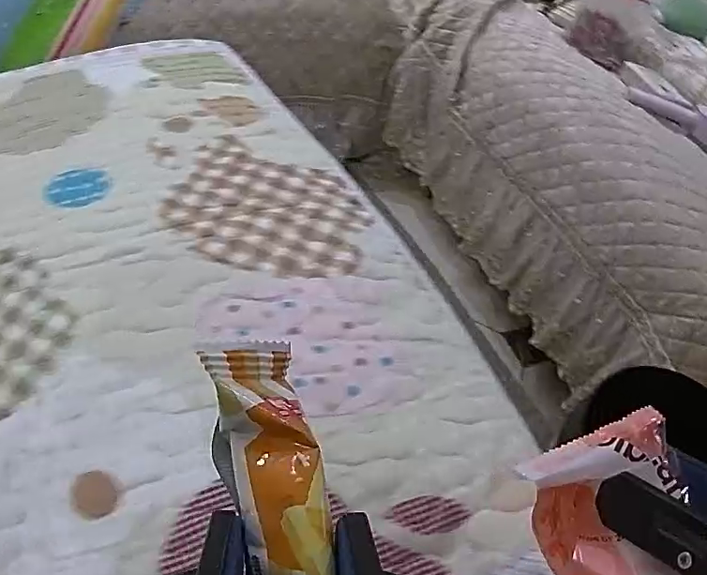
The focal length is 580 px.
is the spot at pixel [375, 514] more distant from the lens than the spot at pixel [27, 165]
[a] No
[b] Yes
a
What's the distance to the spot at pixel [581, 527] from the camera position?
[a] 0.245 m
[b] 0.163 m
b
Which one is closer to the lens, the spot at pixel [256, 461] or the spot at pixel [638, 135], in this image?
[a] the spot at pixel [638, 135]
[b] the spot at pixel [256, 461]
b
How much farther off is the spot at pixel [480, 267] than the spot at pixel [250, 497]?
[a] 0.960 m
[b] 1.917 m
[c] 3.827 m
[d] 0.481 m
a
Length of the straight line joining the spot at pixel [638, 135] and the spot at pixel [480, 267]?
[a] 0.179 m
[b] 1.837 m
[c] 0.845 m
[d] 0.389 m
d
